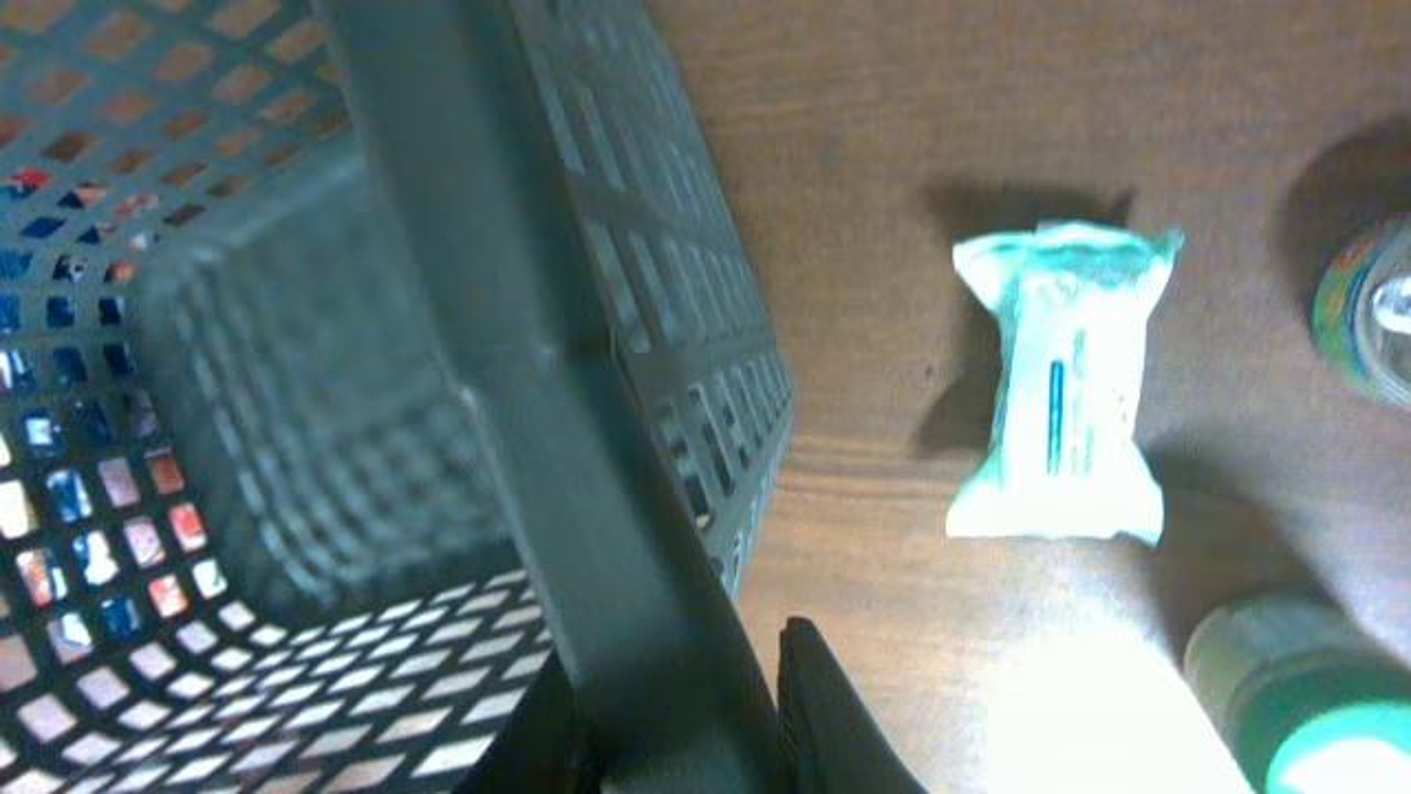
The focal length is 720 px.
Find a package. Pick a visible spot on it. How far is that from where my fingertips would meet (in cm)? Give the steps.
Where the fingertips would meet: at (697, 658), depth ≈ 9.5 cm
Package: at (1065, 279), depth ≈ 26.4 cm
Forward = object depth − fingertip depth = 26.4 − 9.5 = 16.9 cm
Right of the fingertips ≈ 13.6 cm
Down from the fingertips ≈ -7.8 cm
Distance = √(forward² + right² + down²) = √(16.9² + 13.6² + (-7.8)²) = 23.1 cm
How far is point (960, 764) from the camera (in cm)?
34.4
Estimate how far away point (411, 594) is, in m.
0.39
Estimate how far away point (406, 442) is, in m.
0.38
